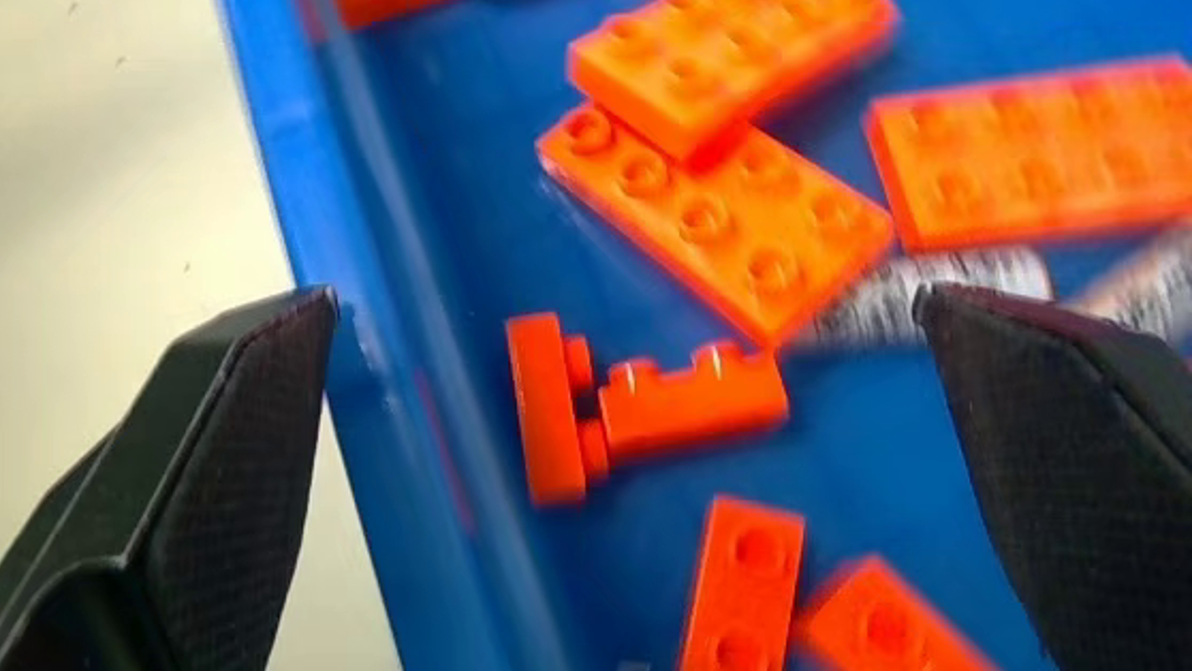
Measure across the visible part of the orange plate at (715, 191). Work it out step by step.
Real size ≈ 3.1 cm
Edges: (658, 262), (762, 134)
Size in the image = √((762 − 658)² + (262 − 134)²) = 165 px
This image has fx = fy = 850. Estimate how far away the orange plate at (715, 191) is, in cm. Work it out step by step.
Distance = focal length × real size / size in the image = 850 × 3.1 / 165 = 16.0 cm
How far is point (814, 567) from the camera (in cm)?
13.2
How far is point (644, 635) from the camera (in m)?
0.13
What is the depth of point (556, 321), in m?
0.15
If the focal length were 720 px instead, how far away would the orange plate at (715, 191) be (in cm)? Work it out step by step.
Distance = focal length × real size / size in the image = 720 × 3.1 / 165 = 13.5 cm
